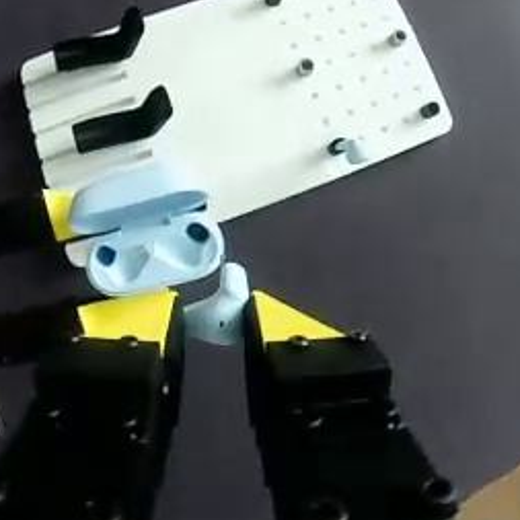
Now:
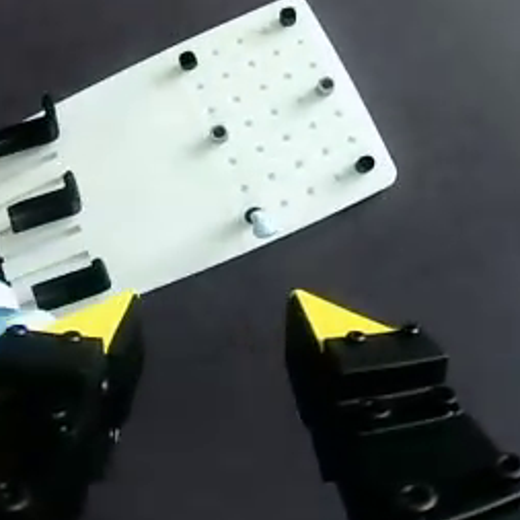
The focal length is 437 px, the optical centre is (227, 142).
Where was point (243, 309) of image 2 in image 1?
[319, 240]
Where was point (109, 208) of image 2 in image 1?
[190, 132]
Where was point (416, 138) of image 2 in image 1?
[467, 95]
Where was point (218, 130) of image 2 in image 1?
[306, 63]
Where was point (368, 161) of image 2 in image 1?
[434, 107]
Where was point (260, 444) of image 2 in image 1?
hidden
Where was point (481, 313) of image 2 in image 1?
[515, 254]
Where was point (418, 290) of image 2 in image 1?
[468, 229]
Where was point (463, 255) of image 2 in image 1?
[502, 201]
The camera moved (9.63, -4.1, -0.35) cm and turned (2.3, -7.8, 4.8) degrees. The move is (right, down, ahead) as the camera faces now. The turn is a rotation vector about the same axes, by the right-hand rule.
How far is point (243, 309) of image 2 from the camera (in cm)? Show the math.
Same point in image 1: (319, 240)
Lens distortion: too large to triangulate
Depth ≈ 27.8 cm
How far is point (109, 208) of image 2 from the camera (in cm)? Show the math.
Same point in image 1: (190, 132)
Lens distortion: small
With the camera's turn undone = (190, 132) rotated by (-2.3, 7.8, -4.8) degrees = (250, 150)
Shift in x = 250 - 109 = 141 px
Pixels from centre = 250 - 227 = 23 px
Depth = (focal length * move right - pixels from centre * move ahead) / shift = (437 * 9.63 - 23 * (-0.35)) / 141 = (4208.31 - (-8.05)) / 141 = 4216.36 / 141 = 29.9 cm
